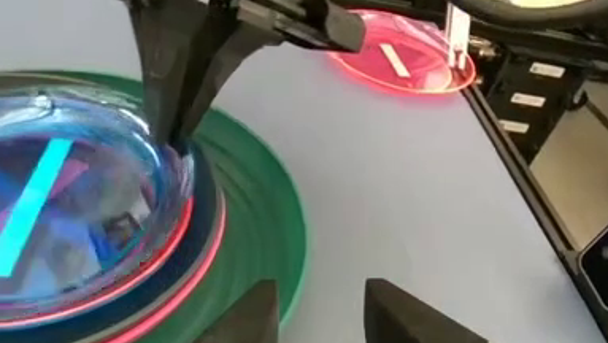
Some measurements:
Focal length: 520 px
Input: Do you think the large dark green plate at x=267, y=237 or the spot at pixel x=562, y=277 is closer to the camera?
Output: The large dark green plate at x=267, y=237 is closest.
Input: Give me the range from the camera to the translucent blue plate at x=13, y=213. In m, please.
Output: 0.230 m from the camera.
Input: I'd like to know which is nearer the camera: the spot at pixel x=16, y=115 or the spot at pixel x=203, y=10.
Output: Going with the spot at pixel x=203, y=10.
Input: Tell me the distance between the camera and the spot at pixel x=59, y=223. In m, please.
Output: The spot at pixel x=59, y=223 sits about 0.232 m away.
Input: Judge whether the spot at pixel x=289, y=296 lies more than 0.5 m away from the camera.
Output: No.
Input: Find the distance between the spot at pixel x=161, y=113 and the camera. In m, please.
Output: Maybe 0.255 m.
Input: Not the pixel distance, the real one: how far is the large dark green plate at x=267, y=237 from the spot at pixel x=203, y=10 (m)?
Output: About 0.114 m.
Input: Checking: how far is the spot at pixel x=564, y=229 from my camera right now (m)?
Output: Around 0.374 m.
